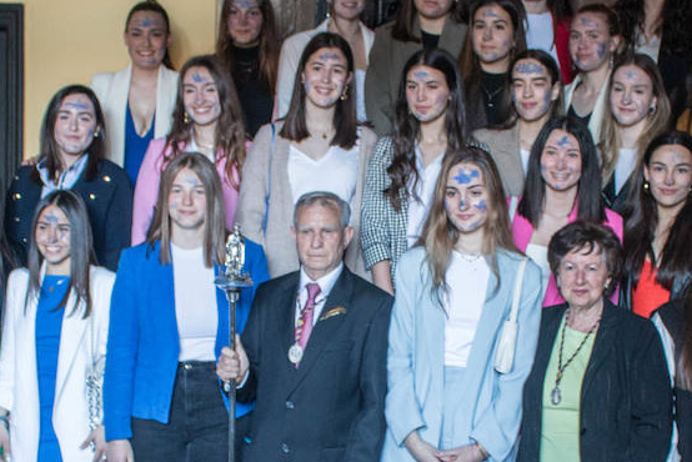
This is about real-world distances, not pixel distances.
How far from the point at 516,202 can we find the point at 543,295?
0.52 metres

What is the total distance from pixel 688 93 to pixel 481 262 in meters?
1.55

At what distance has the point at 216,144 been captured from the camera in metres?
5.39

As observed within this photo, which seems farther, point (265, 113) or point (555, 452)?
point (265, 113)

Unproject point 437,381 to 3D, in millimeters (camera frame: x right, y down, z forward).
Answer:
(312, 511, 4397)

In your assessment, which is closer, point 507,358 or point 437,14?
point 507,358

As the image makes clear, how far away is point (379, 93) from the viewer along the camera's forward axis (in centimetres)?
565

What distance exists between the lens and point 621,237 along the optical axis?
471cm

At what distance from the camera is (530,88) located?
5056 mm

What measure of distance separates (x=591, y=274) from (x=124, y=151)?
2.53 m

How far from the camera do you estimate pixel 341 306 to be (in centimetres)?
450

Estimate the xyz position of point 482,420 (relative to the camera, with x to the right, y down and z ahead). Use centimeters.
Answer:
(46, 64, 437)

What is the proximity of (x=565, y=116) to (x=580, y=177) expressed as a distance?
0.74 ft

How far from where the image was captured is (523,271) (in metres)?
4.44

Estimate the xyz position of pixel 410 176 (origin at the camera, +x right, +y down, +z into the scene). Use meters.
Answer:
(0.25, -0.20, 4.98)

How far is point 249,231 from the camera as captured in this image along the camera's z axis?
17.2ft

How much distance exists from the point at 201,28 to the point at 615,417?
3203 mm

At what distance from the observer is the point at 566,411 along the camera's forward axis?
4287mm

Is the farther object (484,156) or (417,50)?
(417,50)

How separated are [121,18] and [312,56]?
1.79 m

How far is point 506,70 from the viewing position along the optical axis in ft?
17.7
